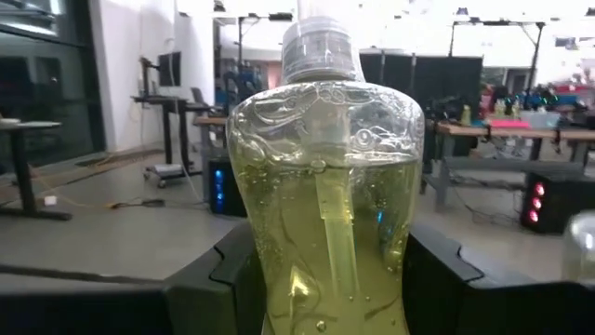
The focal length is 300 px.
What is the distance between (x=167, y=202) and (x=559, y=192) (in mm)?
3497

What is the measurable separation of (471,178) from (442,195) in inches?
21.18

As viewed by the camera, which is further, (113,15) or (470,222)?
(113,15)

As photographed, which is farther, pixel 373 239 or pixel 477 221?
pixel 477 221

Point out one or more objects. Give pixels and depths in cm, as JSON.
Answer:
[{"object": "monitor", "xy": [172, 68], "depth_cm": 302.1}]

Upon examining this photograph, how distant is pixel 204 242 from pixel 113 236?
712 mm

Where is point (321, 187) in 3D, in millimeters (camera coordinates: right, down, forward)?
(4, 5, 70)

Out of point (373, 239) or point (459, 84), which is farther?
point (459, 84)

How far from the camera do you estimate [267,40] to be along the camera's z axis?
4.168 m

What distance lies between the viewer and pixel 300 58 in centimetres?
9.5

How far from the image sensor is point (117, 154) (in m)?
4.472

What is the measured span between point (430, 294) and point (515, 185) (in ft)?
12.363

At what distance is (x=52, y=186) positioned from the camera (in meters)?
3.243

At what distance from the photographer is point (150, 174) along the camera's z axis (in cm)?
360.5

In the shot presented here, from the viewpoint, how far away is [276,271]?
2.89 inches

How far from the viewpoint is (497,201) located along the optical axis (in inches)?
128.80

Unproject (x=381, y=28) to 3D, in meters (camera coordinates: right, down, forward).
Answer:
(0.942, -1.667, 3.615)

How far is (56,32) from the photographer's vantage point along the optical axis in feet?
12.429
